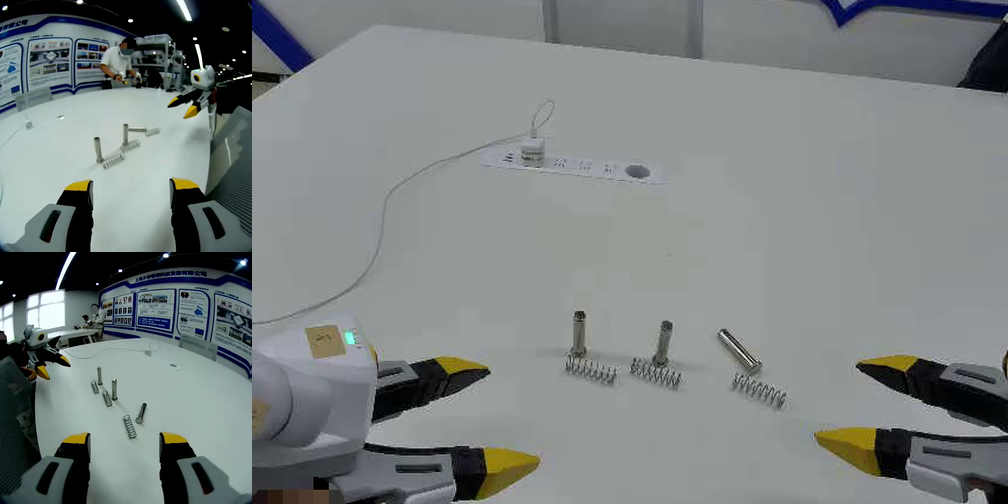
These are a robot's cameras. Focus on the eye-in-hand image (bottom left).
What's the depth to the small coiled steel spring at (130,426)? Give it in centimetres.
20.9 centimetres
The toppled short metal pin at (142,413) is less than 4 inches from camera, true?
Nope
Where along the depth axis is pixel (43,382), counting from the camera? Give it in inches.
13.5 inches
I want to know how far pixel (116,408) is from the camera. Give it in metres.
0.260 metres
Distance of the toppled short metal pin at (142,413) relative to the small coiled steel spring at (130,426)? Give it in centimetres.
4.2 centimetres
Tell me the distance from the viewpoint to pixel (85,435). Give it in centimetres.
9.0 centimetres
